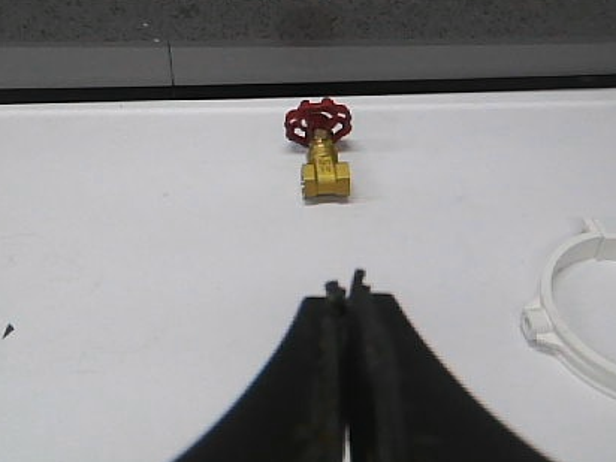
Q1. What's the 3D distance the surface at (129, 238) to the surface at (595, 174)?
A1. Roughly 13.8 inches in a straight line.

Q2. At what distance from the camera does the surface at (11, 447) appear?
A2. About 15.6 inches from the camera.

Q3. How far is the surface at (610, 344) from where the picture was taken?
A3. About 17.5 inches from the camera.

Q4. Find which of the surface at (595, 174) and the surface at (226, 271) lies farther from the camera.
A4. The surface at (595, 174) is the farther one.

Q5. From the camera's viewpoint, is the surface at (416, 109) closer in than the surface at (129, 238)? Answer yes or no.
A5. no

